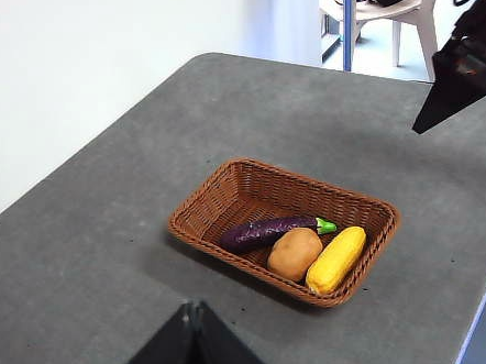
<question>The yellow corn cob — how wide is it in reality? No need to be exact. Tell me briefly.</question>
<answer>Around 4 cm across.</answer>
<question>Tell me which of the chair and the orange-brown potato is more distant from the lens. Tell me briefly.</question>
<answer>The chair, by depth.</answer>
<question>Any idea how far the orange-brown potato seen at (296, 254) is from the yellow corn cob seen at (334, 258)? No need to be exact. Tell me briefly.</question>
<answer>5 cm or so.</answer>
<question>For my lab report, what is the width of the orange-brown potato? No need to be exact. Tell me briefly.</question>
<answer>Probably around 5 cm.</answer>
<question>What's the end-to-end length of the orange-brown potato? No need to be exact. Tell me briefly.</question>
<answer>About 8 cm.</answer>
